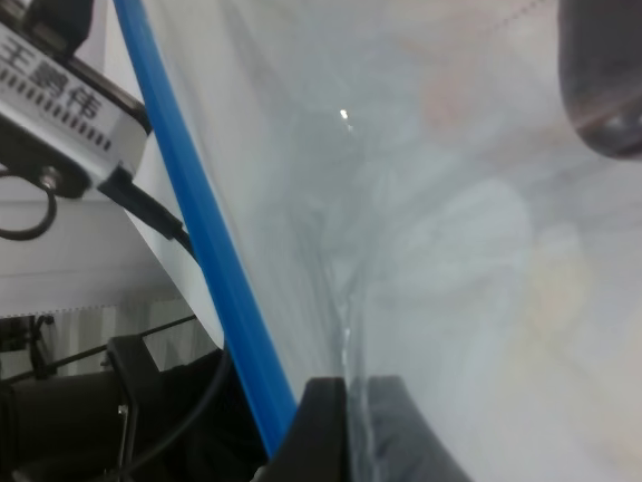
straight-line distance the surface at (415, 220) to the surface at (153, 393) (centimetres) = 40
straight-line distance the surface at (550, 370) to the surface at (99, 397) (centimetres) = 22
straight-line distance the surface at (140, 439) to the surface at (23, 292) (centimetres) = 125
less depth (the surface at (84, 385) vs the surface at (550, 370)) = surface at (550, 370)
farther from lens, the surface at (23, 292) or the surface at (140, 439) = surface at (23, 292)
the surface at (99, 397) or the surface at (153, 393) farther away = surface at (153, 393)
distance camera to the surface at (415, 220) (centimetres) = 33
